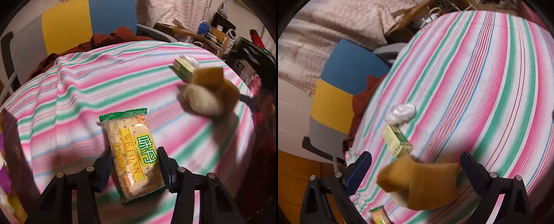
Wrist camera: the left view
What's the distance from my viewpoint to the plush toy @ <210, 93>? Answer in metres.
0.151 metres
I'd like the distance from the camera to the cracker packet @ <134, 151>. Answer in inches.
3.9 inches
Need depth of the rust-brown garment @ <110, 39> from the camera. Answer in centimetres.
33.2 centimetres
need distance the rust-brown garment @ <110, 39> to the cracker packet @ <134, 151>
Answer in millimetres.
441 millimetres
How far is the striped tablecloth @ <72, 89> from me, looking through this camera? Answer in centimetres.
16.4 centimetres
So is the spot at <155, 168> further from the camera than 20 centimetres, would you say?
no
